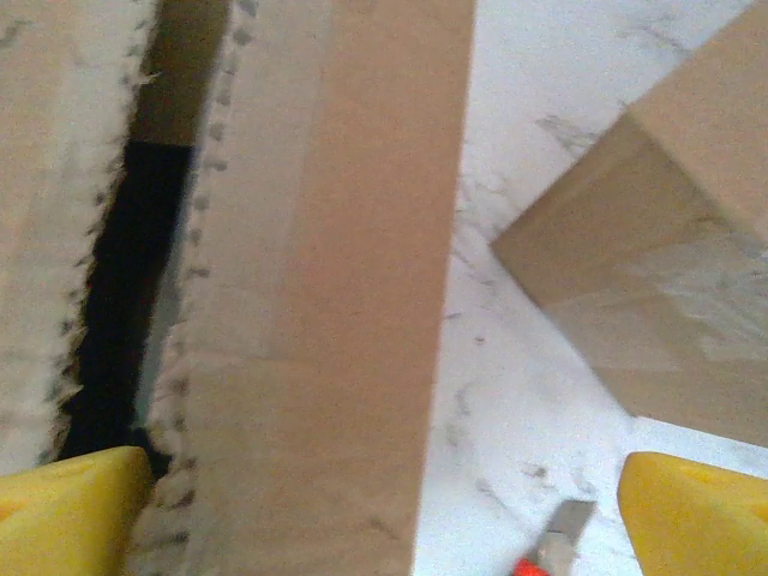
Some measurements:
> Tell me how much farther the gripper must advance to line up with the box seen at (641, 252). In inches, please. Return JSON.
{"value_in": 3.4}
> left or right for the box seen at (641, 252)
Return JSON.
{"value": "right"}
